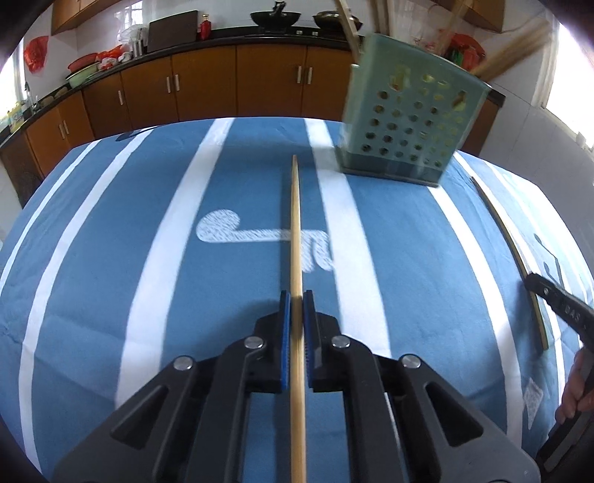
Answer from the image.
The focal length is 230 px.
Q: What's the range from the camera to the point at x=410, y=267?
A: The point at x=410, y=267 sits about 156 mm away.
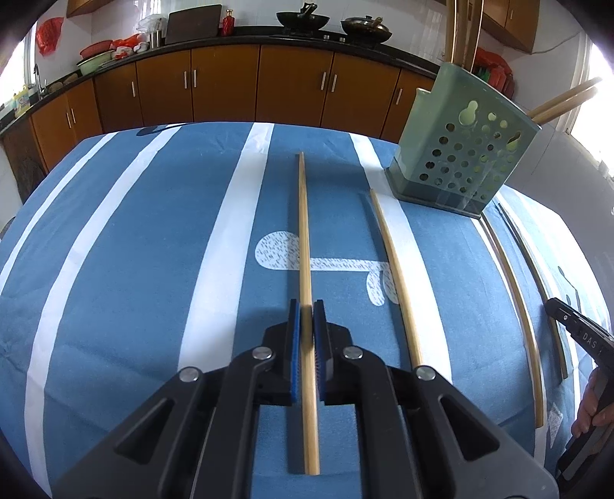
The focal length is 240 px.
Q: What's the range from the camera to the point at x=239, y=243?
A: The point at x=239, y=243 sits about 157 mm away.
